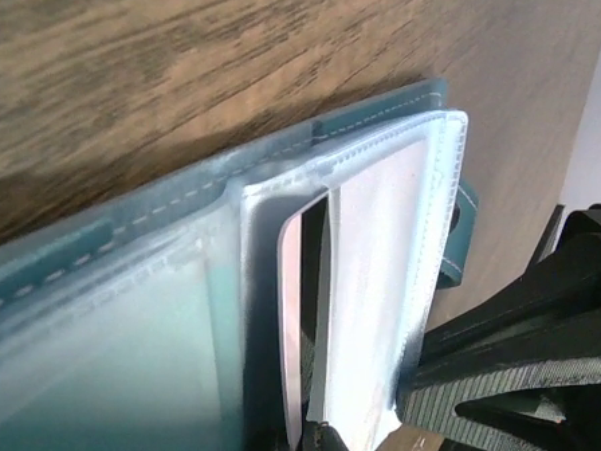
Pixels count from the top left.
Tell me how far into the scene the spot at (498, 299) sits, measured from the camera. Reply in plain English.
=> The range from the camera to the spot at (498, 299) is 154 mm.
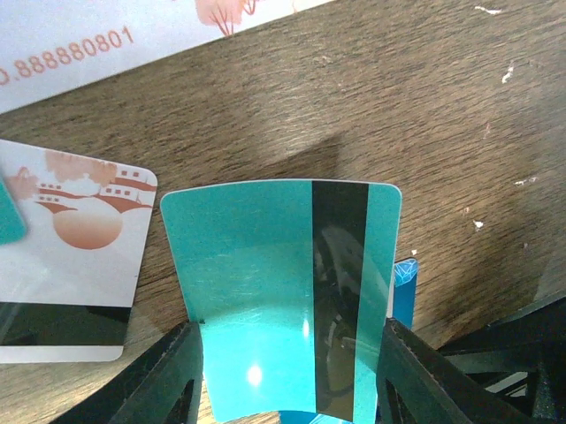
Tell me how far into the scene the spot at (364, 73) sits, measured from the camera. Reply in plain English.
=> The range from the camera to the spot at (364, 73) is 78 mm.
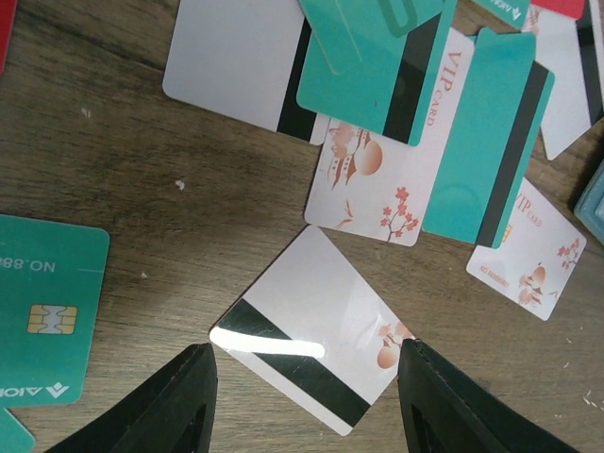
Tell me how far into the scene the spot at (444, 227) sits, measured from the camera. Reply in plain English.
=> The range from the camera to the spot at (444, 227) is 161 mm.
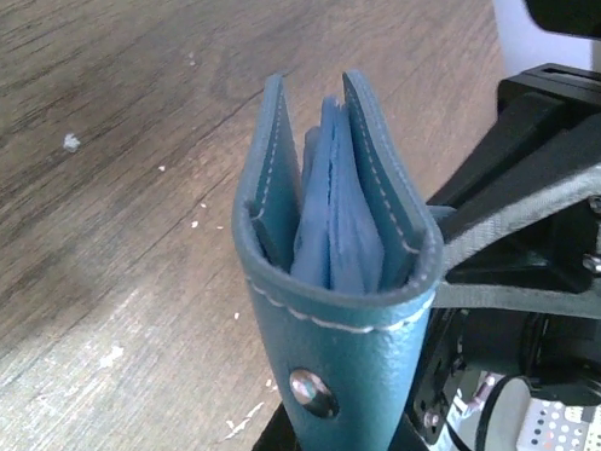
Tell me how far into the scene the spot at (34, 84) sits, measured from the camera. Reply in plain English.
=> The range from the camera to the spot at (34, 84) is 157 mm.
